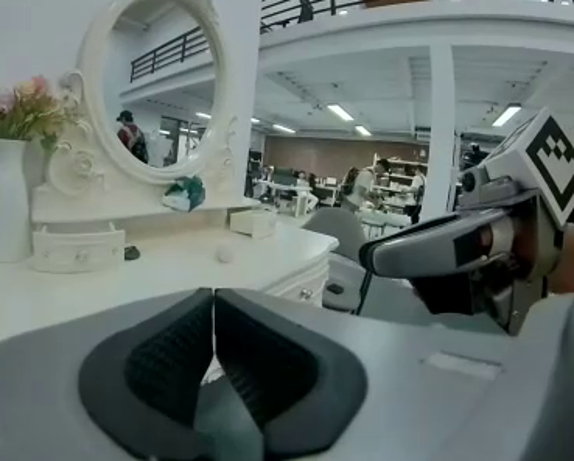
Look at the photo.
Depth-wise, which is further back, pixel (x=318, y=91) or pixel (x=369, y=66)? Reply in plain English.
I'd go with pixel (x=318, y=91).

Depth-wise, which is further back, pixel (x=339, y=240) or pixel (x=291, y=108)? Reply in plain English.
I'd go with pixel (x=291, y=108).

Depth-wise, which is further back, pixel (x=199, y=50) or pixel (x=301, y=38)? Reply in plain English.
I'd go with pixel (x=301, y=38).

